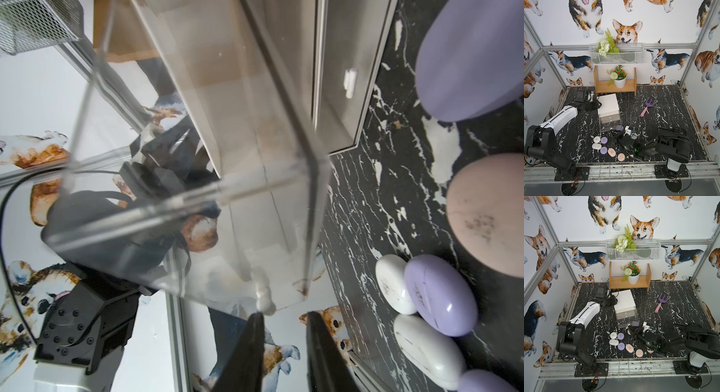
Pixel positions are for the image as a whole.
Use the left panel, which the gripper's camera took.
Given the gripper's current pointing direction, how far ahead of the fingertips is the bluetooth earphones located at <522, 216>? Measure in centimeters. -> 0.9 cm
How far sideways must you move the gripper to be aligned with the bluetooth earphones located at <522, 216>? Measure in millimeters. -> Right by 89 mm
